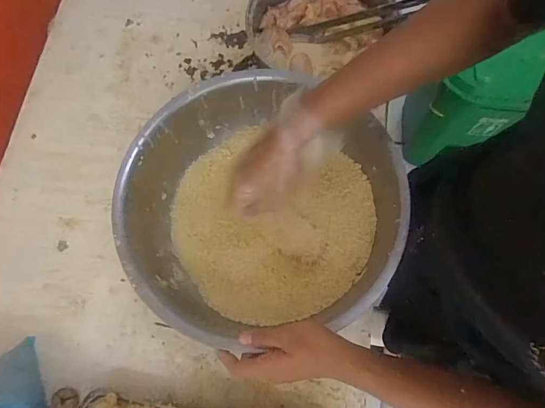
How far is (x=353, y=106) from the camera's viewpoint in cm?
43.7

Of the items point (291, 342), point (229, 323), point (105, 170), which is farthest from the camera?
point (105, 170)

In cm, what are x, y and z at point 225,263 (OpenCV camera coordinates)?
(-7.1, 9.1, 61.6)

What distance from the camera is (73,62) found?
2.559 ft

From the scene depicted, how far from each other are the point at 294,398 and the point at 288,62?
1.708 ft

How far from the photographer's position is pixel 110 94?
748 millimetres

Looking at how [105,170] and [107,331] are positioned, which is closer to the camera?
[107,331]

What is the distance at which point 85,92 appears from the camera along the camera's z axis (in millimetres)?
751

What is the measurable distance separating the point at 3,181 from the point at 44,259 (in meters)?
0.171

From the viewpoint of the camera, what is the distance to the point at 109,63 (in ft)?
2.529

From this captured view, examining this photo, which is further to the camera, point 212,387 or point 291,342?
point 212,387

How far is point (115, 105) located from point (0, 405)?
499mm

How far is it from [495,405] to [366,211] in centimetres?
29.3

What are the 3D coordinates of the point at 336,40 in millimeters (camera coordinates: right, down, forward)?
(105, -269, 669)

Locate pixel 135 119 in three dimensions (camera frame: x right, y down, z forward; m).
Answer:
(-0.250, -0.154, 0.733)

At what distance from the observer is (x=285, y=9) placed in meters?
0.696

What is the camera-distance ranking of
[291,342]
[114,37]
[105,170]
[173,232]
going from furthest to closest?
1. [114,37]
2. [105,170]
3. [173,232]
4. [291,342]

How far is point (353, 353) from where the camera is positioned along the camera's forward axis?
441mm

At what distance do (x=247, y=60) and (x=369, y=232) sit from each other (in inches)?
15.68

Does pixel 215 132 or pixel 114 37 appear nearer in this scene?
pixel 215 132

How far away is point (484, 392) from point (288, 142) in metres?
0.314

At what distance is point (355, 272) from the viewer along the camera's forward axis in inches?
22.79

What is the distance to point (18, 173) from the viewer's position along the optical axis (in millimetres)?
707
